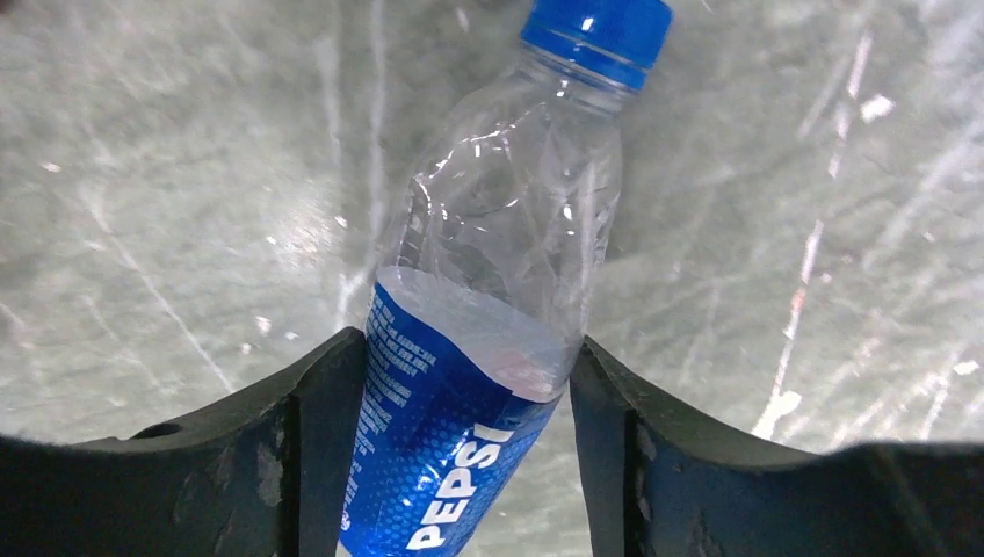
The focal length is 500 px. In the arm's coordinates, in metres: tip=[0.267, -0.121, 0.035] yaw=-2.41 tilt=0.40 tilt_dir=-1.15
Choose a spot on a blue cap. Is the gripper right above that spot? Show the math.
Blue cap: pixel (602, 34)
Where the gripper would land: (470, 340)
Offset right in the image ≈ 0.028 m
Offset up in the image ≈ 0.082 m
Image right, in the arm's axes = (cos(yaw), sin(yaw)) = (cos(-2.41), sin(-2.41)) = (-0.744, -0.668)
Image up, in the arm's axes = (-sin(yaw), cos(yaw)) = (0.668, -0.744)
Move = offset right × image right + offset up × image up = 0.028 × (-0.744, -0.668) + 0.082 × (0.668, -0.744) = (0.034, -0.080) m
Target = tip + move = (0.267, -0.121) + (0.034, -0.080) = (0.301, -0.201) m
Distance to move = √(0.034² + (-0.080)²) = 0.087 m
Lined up (within 0.02 m)? 0.087 ≥ 0.02, so no
